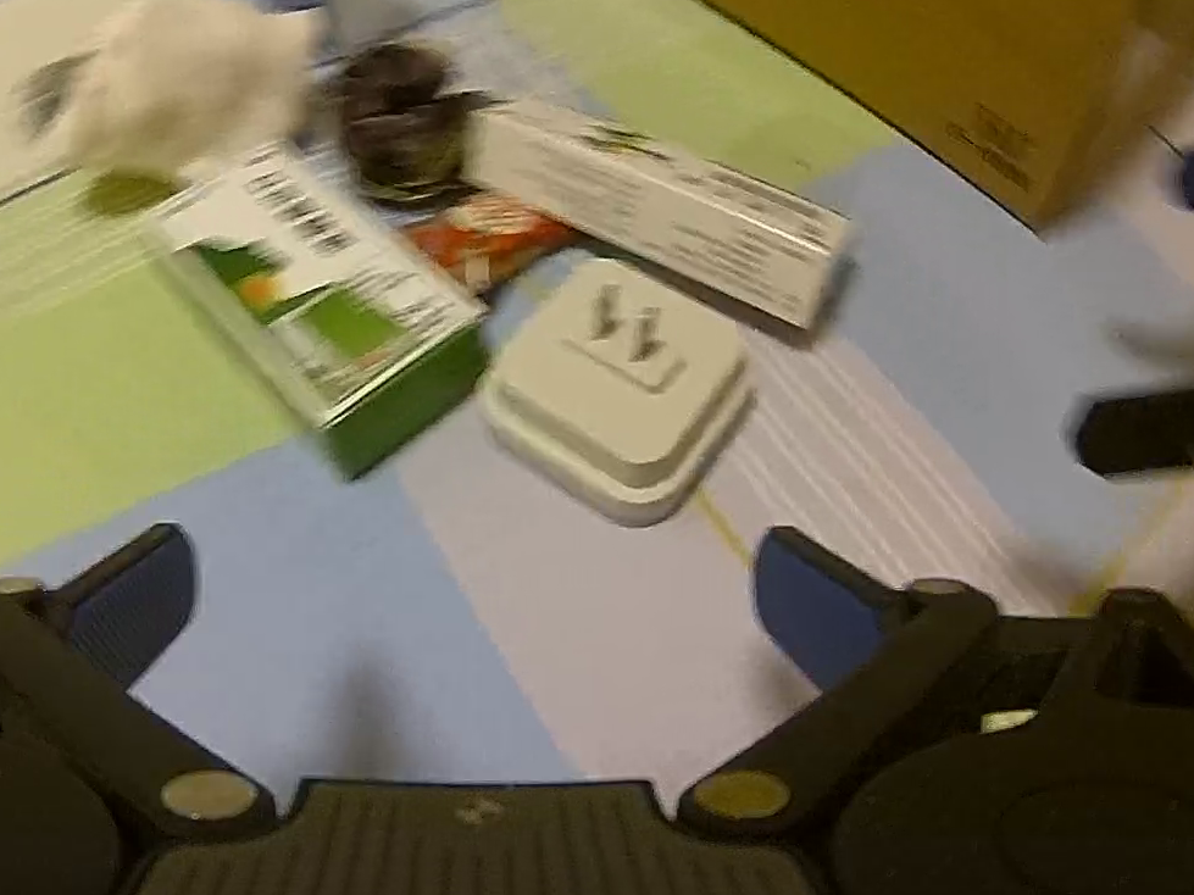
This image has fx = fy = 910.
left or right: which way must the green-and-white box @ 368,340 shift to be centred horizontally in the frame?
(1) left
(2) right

2

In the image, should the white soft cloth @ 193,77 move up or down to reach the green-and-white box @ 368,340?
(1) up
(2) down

2

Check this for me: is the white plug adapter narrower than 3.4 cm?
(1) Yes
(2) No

2

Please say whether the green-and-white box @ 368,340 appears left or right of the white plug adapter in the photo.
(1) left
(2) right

1

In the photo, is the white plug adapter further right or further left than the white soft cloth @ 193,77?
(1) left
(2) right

2

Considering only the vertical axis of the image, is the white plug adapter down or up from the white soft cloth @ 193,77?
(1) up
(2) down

2

